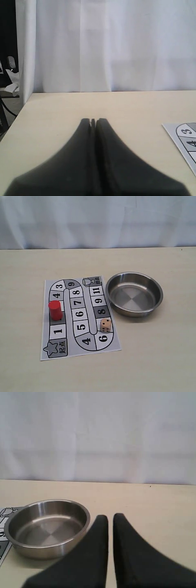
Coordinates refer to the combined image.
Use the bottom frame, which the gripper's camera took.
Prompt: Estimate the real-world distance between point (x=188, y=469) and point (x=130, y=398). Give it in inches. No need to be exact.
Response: 12 inches

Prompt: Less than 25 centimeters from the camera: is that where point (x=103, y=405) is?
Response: No

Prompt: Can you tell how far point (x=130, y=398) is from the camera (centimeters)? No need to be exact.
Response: 58 centimeters

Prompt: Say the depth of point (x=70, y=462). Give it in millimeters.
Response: 705 millimeters

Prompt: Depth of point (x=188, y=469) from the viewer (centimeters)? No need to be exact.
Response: 69 centimeters

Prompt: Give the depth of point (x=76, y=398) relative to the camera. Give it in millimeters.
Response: 588 millimeters

